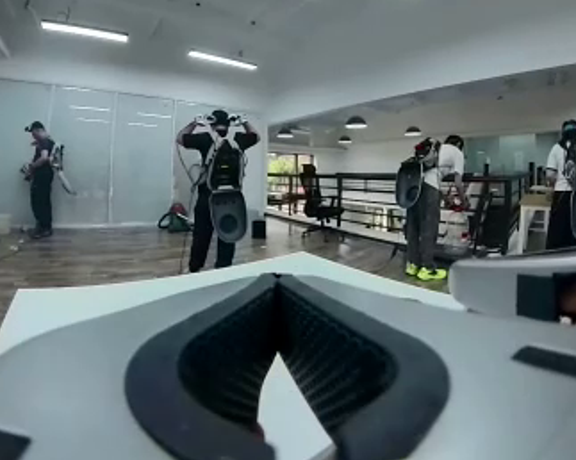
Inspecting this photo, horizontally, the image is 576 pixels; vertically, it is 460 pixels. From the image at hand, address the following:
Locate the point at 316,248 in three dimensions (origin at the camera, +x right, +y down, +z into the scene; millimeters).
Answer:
(387, 261, 3762)

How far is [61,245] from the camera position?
2.92m

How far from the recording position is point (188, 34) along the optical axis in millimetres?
3775

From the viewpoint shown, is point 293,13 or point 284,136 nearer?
point 293,13

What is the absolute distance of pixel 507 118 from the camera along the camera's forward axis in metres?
4.52

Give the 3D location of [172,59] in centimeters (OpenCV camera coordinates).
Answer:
(-218.4, -305.6, 401.7)

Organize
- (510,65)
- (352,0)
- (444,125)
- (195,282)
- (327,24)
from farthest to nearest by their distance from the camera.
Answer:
(444,125)
(327,24)
(352,0)
(510,65)
(195,282)

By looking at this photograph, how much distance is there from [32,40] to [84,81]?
3.845 ft

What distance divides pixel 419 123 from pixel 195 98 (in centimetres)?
510.0

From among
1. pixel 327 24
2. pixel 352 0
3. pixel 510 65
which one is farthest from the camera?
pixel 327 24

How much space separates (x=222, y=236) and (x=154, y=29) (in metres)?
3.98

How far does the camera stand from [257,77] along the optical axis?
5166 millimetres

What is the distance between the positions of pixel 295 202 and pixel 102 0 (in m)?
5.08

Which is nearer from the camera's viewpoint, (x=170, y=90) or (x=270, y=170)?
(x=170, y=90)

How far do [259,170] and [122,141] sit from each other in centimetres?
284.7

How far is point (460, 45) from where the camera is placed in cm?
238.3

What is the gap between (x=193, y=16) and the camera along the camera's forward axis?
3.13 meters

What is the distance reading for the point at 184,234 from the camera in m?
4.20

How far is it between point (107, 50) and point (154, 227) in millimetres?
3228

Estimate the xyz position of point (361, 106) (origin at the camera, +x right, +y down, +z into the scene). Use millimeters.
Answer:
(1184, -1887, 3831)

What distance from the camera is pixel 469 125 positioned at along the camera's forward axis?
5099mm

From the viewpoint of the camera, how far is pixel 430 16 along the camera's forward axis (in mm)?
2506

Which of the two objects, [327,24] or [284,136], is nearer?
[327,24]
